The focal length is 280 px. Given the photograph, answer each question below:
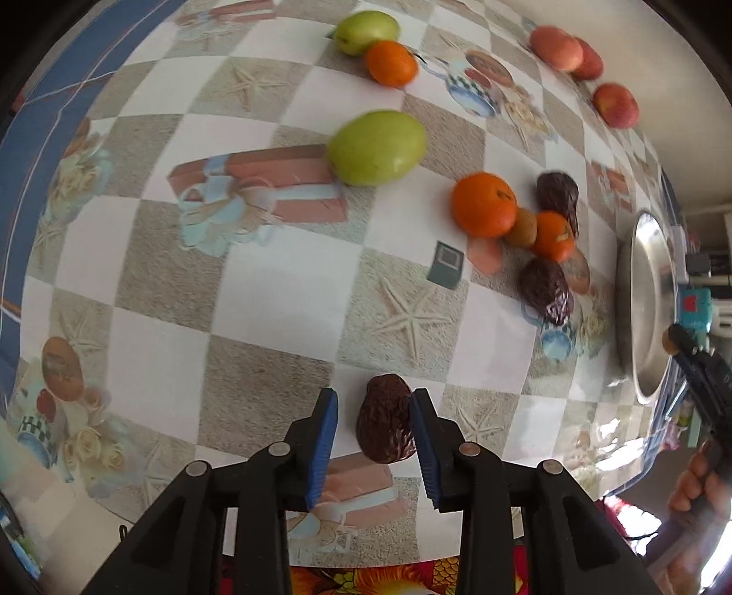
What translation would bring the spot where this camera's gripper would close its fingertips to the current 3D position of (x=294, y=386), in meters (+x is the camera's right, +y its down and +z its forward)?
(-0.038, -0.003, 0.004)

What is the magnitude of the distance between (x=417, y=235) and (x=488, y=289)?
55mm

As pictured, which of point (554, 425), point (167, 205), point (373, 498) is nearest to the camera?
point (167, 205)

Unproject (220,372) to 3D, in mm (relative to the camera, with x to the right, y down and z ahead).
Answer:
(-75, 25, 124)

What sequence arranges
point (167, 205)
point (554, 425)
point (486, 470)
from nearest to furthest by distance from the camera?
point (486, 470) < point (167, 205) < point (554, 425)

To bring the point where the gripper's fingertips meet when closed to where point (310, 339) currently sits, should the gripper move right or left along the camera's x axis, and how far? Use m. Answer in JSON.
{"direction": "left", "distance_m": 0.029}

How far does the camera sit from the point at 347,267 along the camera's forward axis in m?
0.14

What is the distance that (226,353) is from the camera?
125 millimetres

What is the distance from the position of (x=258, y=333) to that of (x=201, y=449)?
0.07m

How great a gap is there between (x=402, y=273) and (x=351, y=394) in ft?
0.23

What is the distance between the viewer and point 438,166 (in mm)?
149

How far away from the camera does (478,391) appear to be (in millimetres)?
162

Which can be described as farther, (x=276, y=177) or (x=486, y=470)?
(x=276, y=177)

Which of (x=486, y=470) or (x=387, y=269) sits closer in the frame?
(x=486, y=470)

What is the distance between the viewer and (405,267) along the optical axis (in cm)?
14.5

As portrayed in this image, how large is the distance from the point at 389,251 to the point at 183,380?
0.13m

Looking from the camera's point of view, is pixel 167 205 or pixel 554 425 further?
pixel 554 425

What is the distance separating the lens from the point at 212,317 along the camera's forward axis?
0.402 ft

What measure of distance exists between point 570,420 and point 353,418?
19.6 cm

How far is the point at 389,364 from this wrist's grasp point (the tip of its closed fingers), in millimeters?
23

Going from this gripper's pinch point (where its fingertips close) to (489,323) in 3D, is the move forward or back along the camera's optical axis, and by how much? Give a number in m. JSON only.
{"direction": "forward", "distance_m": 0.030}

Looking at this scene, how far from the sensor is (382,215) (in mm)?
141

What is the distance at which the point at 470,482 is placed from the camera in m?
0.06

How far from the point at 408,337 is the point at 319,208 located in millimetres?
82

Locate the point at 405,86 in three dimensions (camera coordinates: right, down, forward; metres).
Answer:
(0.023, -0.161, 0.141)

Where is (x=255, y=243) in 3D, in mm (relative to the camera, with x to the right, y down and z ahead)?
(-56, -38, 126)

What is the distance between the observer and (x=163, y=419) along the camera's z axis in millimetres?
114
